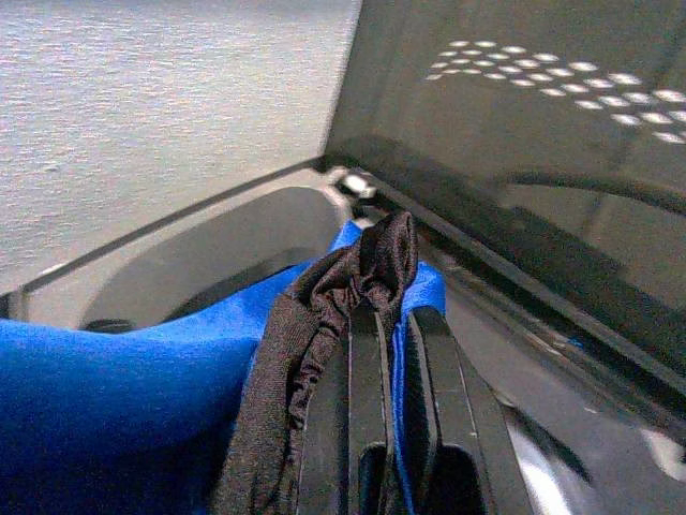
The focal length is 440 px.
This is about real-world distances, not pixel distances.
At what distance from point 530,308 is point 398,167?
0.151 meters

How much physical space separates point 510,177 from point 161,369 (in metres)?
0.273

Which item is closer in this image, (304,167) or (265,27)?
(304,167)

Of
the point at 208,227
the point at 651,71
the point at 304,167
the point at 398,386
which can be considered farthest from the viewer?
the point at 304,167

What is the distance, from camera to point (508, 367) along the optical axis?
0.319m

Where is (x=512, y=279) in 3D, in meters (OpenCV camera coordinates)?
(0.119, 0.020, 0.302)

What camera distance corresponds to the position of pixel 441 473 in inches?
2.72

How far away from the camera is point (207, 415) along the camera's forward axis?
4.08 inches

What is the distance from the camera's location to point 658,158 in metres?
0.238

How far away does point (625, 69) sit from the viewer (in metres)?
0.236

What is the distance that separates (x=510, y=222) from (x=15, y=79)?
40.2cm

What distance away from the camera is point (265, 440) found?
0.278 ft

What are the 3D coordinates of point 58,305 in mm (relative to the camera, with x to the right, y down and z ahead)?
(-172, 33, 260)

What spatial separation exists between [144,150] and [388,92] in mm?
271

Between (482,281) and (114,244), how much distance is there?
26.2 centimetres

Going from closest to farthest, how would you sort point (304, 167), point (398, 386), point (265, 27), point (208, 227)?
point (398, 386) < point (208, 227) < point (304, 167) < point (265, 27)

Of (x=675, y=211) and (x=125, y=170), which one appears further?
(x=125, y=170)

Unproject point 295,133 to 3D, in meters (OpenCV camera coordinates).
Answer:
(-0.064, -0.157, 0.581)

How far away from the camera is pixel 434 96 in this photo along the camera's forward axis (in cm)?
31.9

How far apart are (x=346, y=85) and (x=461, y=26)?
10.6 cm

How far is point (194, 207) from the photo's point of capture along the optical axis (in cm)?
32.9

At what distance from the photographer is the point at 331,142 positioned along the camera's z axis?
394 millimetres

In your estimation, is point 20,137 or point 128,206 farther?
point 128,206
